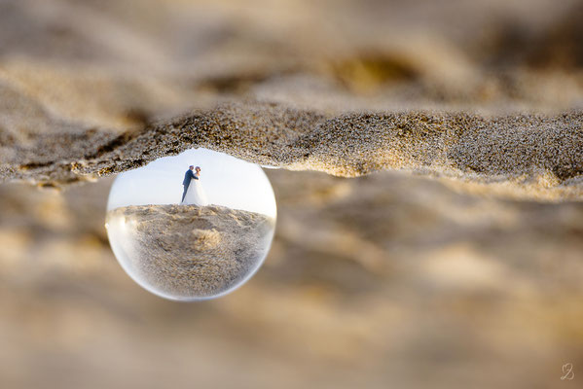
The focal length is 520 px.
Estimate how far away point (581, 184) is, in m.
0.237
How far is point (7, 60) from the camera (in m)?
0.172
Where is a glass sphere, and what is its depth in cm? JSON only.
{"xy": [191, 223], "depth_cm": 22.1}
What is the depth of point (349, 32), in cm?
15.8
